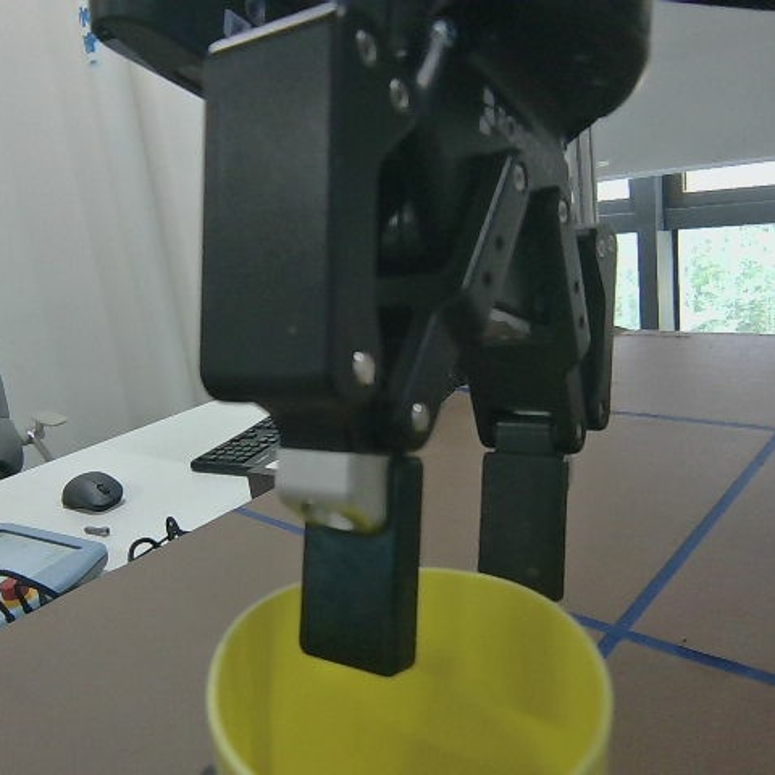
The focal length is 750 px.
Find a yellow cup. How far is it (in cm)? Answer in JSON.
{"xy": [506, 693], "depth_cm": 16.0}
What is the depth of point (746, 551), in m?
0.55
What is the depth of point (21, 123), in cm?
229.8
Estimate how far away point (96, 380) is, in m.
2.54
